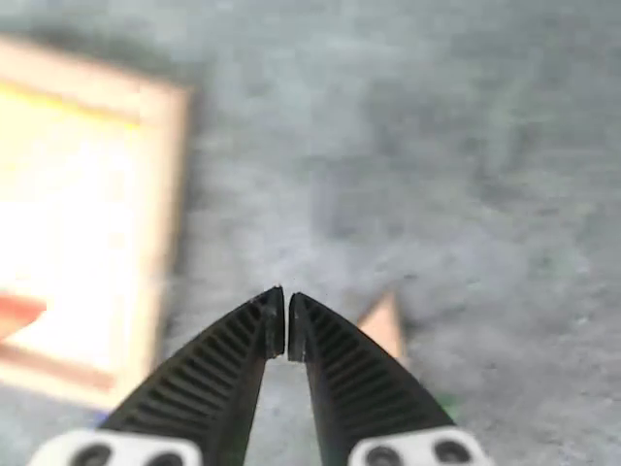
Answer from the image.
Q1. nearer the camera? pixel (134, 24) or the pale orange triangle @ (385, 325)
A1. pixel (134, 24)

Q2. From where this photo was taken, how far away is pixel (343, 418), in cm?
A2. 8.4 centimetres

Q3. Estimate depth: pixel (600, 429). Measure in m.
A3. 0.175 metres

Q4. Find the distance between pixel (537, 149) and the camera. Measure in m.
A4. 0.121 metres

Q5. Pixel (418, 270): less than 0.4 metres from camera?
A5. yes

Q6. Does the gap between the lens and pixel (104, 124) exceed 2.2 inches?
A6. yes

